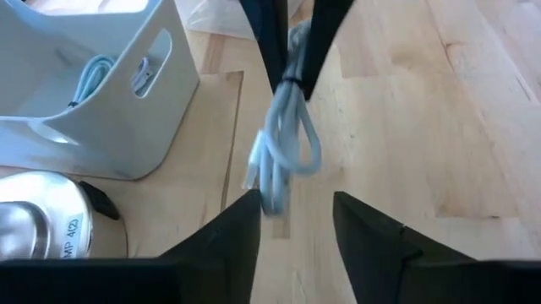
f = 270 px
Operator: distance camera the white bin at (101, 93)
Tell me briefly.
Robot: 14.2 cm or so.
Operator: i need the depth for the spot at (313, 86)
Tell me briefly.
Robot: About 13.5 cm.
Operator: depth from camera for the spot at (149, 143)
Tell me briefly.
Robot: Estimated at 18.8 cm.
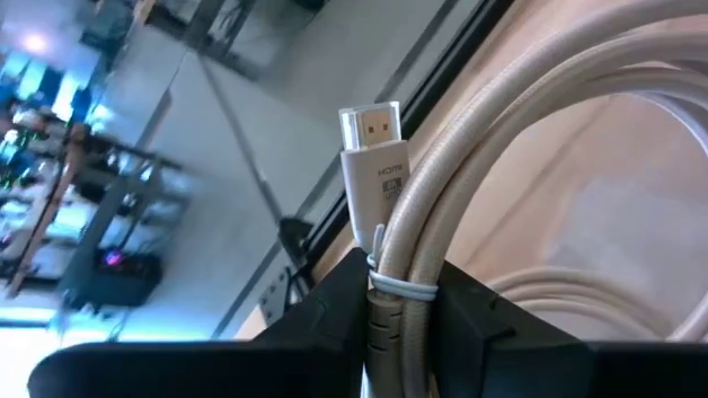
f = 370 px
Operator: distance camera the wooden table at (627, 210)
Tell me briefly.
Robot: 25.3 cm or so.
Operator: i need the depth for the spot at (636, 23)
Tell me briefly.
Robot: About 7.9 cm.
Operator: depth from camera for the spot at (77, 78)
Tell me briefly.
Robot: Estimated at 326.7 cm.
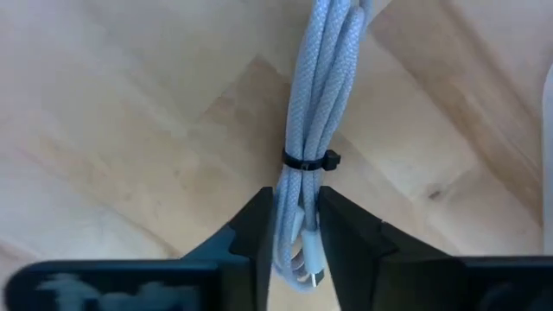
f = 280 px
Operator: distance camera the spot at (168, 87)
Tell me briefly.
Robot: 10.1 cm or so.
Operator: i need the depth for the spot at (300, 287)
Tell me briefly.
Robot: About 12.0 cm.
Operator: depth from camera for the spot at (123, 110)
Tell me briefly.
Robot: Estimated at 10.4 cm.
